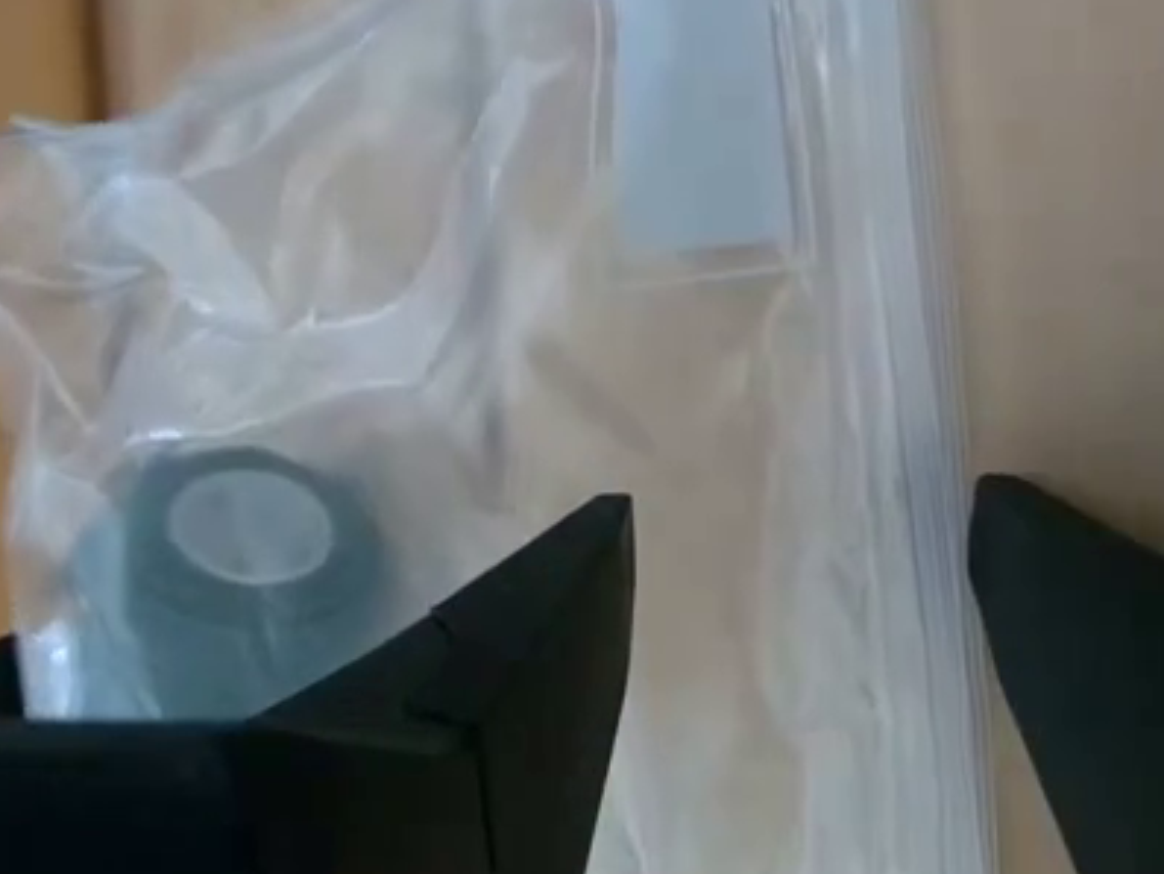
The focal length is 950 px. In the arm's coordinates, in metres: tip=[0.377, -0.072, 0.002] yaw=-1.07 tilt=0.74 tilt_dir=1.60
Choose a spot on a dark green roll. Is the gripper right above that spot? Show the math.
Dark green roll: pixel (218, 552)
Going straight down, the gripper lands at: (862, 525)
Gap right in the picture: about -0.157 m
Gap up in the picture: about -0.023 m
Picture right, in the arm's axes = (cos(yaw), sin(yaw)) = (cos(-1.07), sin(-1.07)) = (0.480, -0.877)
Picture up, in the arm's axes = (-sin(yaw), cos(yaw)) = (0.877, 0.480)
Move = gap right * picture right + gap up * picture up = -0.157 * (0.480, -0.877) + (-0.023) * (0.877, 0.480) = (-0.096, 0.127) m
Goal = tip + move = (0.377, -0.072) + (-0.096, 0.127) = (0.281, 0.055) m
Length of the move = sqrt((-0.096)^2 + 0.127^2) = 0.159 m
Lined up (within 0.02 m)? 0.159 >= 0.02, so no
